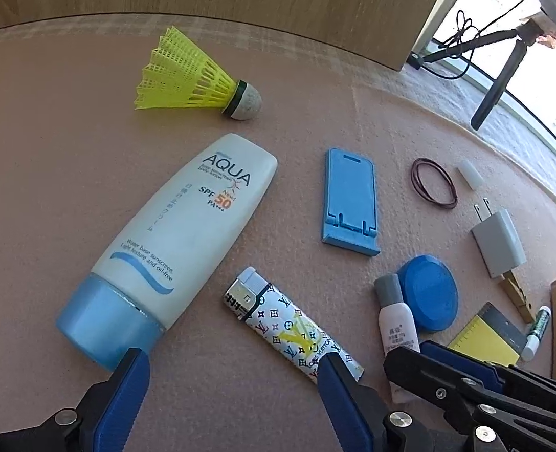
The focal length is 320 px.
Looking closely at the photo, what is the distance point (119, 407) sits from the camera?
0.238 feet

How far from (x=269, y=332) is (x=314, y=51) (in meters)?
0.29

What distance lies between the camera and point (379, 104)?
0.911 ft

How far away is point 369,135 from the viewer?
24.7cm

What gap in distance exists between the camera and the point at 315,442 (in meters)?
0.13

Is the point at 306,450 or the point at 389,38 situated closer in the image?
the point at 306,450

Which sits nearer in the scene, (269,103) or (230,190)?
(230,190)

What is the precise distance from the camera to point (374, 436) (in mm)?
61

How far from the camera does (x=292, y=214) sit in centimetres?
18.6

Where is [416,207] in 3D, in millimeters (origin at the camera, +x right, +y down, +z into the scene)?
(105, -17, 224)

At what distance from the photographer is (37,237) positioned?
13.5cm

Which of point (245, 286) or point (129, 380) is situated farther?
point (245, 286)

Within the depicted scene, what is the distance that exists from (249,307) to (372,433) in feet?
0.29

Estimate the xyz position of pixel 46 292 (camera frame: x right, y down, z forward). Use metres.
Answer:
(-0.115, 0.030, 0.124)

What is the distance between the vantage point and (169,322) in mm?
120

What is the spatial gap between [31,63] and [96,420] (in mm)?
308

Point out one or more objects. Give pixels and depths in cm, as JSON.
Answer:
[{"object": "white sunscreen tube", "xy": [176, 241], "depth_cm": 12.9}, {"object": "yellow shuttlecock", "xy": [198, 74], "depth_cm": 17.4}, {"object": "patterned lighter", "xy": [291, 325], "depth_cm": 14.3}]

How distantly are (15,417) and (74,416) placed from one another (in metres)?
0.09
